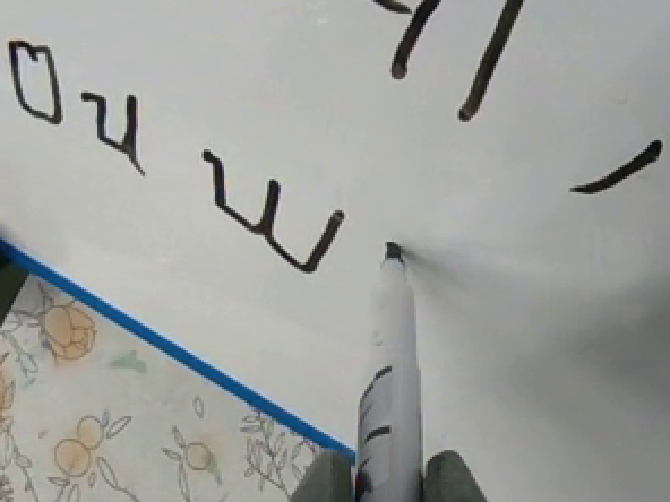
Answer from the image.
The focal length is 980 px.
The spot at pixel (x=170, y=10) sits 7.4 inches from the camera.
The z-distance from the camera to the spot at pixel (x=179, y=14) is 7.4 inches.
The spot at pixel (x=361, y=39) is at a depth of 6.6 inches.
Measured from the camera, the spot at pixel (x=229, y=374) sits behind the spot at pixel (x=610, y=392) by 3.0 inches.
